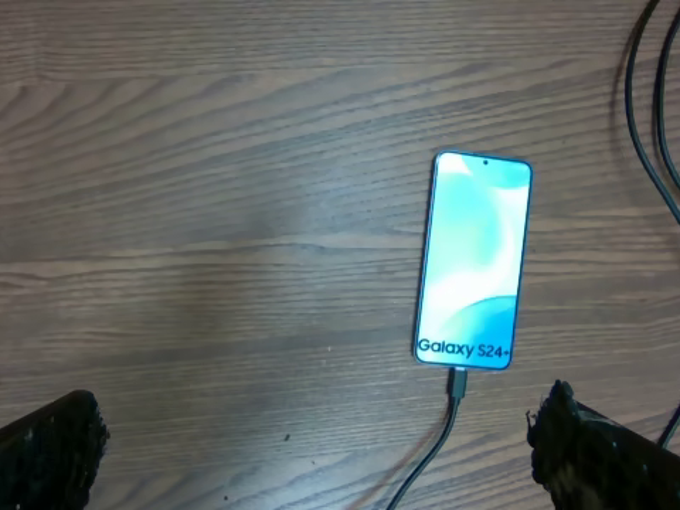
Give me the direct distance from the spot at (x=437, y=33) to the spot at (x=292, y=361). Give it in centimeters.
26.8cm
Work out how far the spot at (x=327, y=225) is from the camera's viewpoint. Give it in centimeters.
33.8cm
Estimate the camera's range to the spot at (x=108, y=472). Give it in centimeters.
32.0cm
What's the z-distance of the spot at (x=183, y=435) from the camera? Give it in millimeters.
326mm
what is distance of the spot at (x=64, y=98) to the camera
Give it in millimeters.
314mm
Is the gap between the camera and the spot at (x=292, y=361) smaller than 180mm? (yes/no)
No
